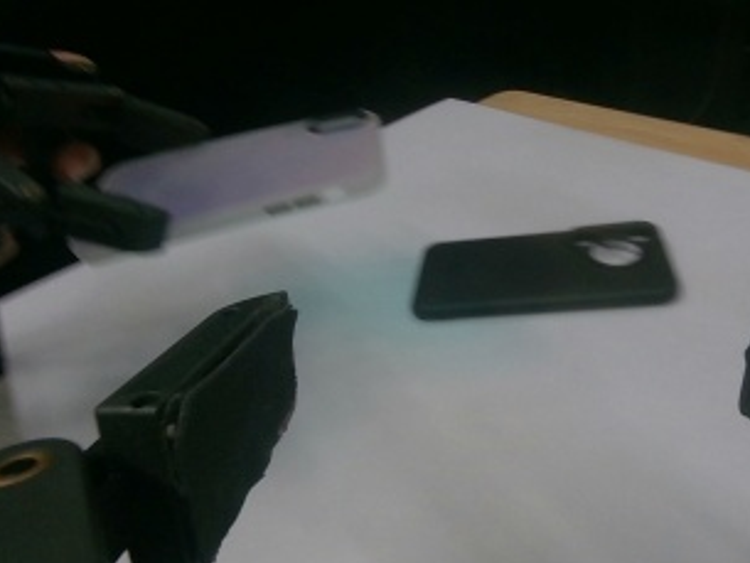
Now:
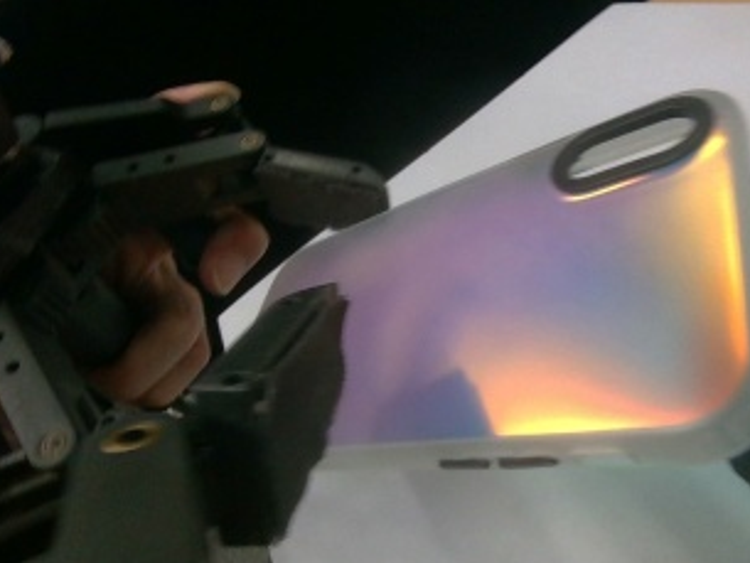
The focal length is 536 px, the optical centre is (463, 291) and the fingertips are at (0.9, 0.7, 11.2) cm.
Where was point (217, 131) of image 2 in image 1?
[91, 81]
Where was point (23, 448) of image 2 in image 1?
out of view
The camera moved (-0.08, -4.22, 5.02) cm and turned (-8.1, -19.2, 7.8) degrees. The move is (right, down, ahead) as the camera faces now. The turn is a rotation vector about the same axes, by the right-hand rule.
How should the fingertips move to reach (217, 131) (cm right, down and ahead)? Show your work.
In image 1: (91, 81)
Lens distortion: small
Corrected for the turn = (91, 81) rotated by (8.1, 19.2, -7.8) degrees = (275, 67)
Shift in y = 67 - 131 = -64 px
Pixels from centre = 67 - 291 = -224 px
Depth = (focal length * move down - pixels from centre * move ahead) / shift = (536 * (-4.22) - (-224) * 5.02) / (-64) = (-2261.92 - (-1124.48)) / (-64) = -1137.44 / (-64) = 17.8 cm
Right of the camera = (x - centre x) * depth / focal length = (217 - 463) * 17.8 / 536 = -8.2 cm
Down from the camera = (y - centre y) * depth / focal length = (131 - 291) * 17.8 / 536 = -5.3 cm
From the fingertips = (right, down, depth) - fingertips = (-8.2, -5.3, 17.8) - (0.9, 0.7, 11.2) = (-9.1, -6.0, 6.6) cm
Would closing now pinch that exact spot? no
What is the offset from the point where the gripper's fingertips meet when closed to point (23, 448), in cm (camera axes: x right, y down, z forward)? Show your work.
In image 1: out of view, so can't triangulate
Depth by eye: about 11.3 cm
Right of the camera: about -9.4 cm
Down from the camera: about 3.4 cm
From the fingertips = (right, down, depth) - fingertips = (-9.4, 3.4, 11.3) - (0.9, 0.7, 11.2) = (-10.3, 2.7, 0.1) cm
Would closing now pinch that exact spot? no
